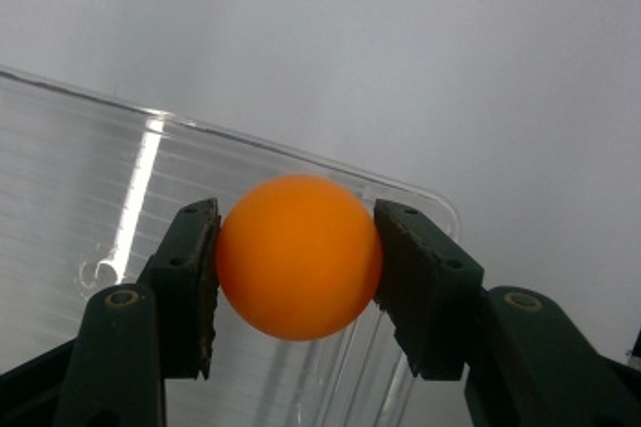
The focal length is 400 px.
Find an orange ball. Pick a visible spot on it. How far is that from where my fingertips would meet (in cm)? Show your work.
Where the fingertips would meet: at (295, 232), depth ≈ 11.4 cm
Orange ball: at (297, 251), depth ≈ 7.5 cm
Ahead = object depth - fingertip depth = 7.5 - 11.4 = -3.9 cm
Right of the fingertips ≈ -0.3 cm
Down from the fingertips ≈ 0.1 cm
Straight-line distance = √(ahead² + right² + down²) = √((-3.9)² + (-0.3)² + 0.1²) = 3.9 cm
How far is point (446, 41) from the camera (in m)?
0.18
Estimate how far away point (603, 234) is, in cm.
18.4
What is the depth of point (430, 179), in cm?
18.8
